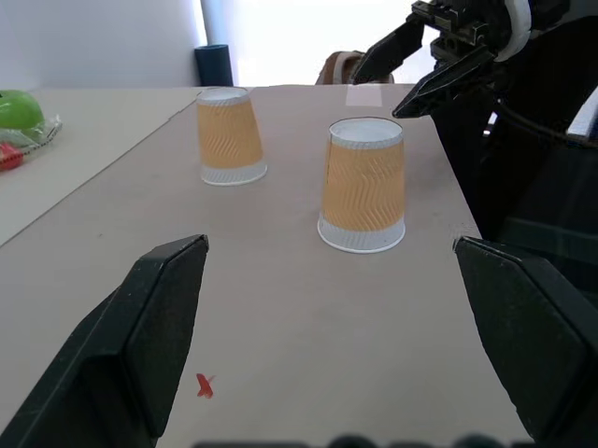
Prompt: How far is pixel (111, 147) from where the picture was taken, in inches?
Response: 19.1 in.

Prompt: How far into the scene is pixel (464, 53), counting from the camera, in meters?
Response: 0.280 m.

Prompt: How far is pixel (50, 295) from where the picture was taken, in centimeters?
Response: 25.4 cm.

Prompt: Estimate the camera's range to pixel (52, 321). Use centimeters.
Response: 23.4 cm.

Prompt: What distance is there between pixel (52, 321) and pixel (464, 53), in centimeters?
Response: 34.8 cm.

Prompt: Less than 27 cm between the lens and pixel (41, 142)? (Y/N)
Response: N.

